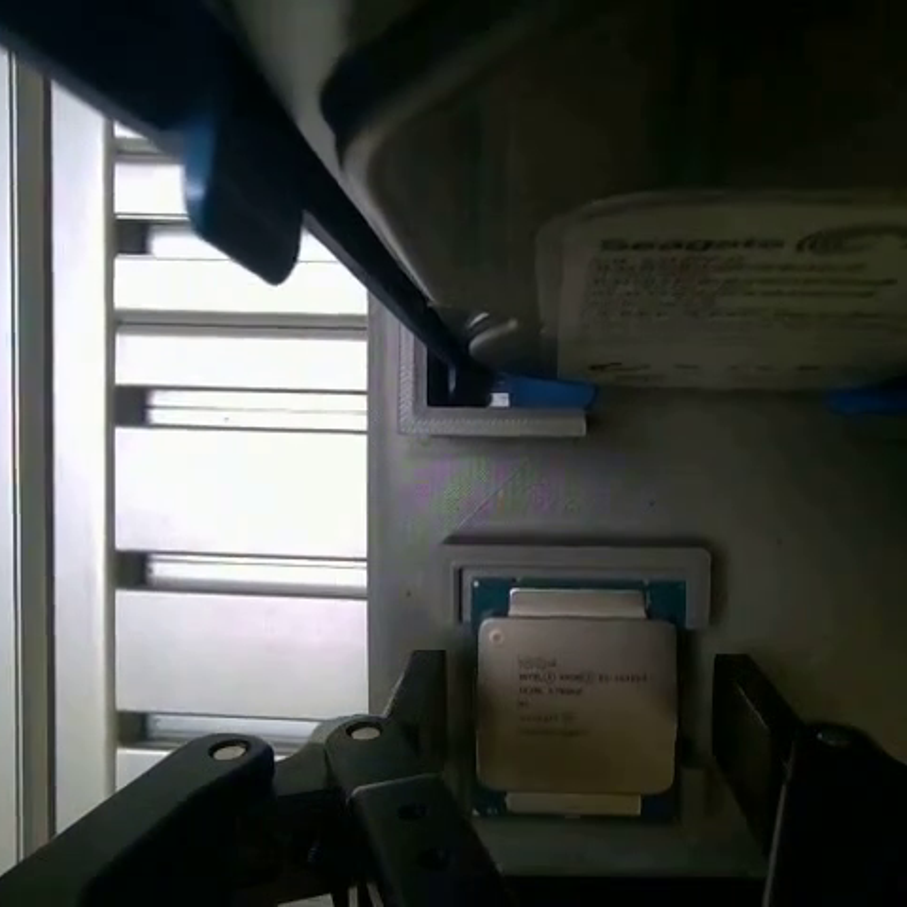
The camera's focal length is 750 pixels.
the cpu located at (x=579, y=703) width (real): 4.2 cm
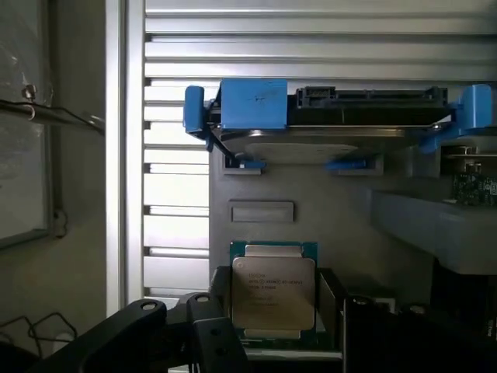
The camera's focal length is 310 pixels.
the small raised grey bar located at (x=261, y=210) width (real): 1.9 cm
